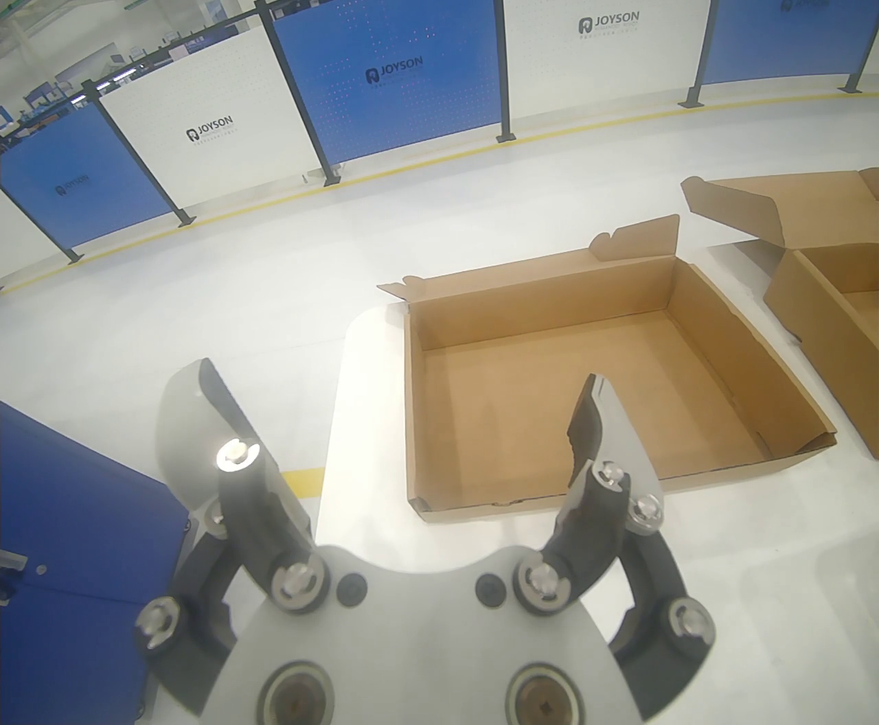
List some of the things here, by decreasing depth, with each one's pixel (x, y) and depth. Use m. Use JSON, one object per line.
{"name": "white partition panel", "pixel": [223, 118], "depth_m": 2.349}
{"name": "blue partition panel", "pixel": [371, 76], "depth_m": 2.217}
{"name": "white partition panel", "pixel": [562, 53], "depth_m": 2.133}
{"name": "open cardboard box", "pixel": [499, 360], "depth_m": 0.391}

